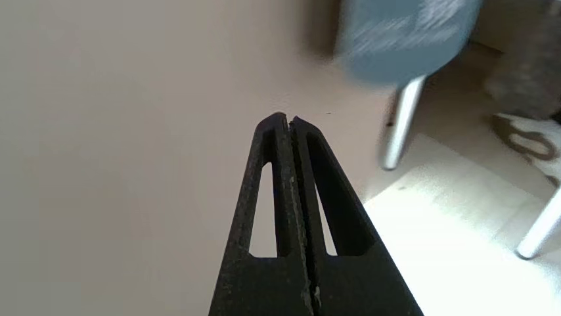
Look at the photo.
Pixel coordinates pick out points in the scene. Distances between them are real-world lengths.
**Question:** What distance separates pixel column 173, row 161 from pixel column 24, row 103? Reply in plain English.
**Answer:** The vector from pixel column 173, row 161 to pixel column 24, row 103 has a length of 11.3 cm.

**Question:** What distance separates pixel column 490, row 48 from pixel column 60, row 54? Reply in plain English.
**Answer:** The vector from pixel column 490, row 48 to pixel column 60, row 54 has a length of 223.7 cm.

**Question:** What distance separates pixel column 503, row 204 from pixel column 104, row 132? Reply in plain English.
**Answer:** The vector from pixel column 503, row 204 to pixel column 104, row 132 has a length of 139.9 cm.

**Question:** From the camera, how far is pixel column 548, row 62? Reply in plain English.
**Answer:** The distance from the camera to pixel column 548, row 62 is 157.2 cm.

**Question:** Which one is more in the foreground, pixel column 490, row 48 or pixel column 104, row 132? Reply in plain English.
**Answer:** Comparing pixel column 490, row 48 and pixel column 104, row 132, the smaller distance from the camera belongs to pixel column 104, row 132.

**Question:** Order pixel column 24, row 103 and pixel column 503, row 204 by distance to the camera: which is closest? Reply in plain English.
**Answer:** Comparing pixel column 24, row 103 with pixel column 503, row 204, the nearer to the camera is pixel column 24, row 103.

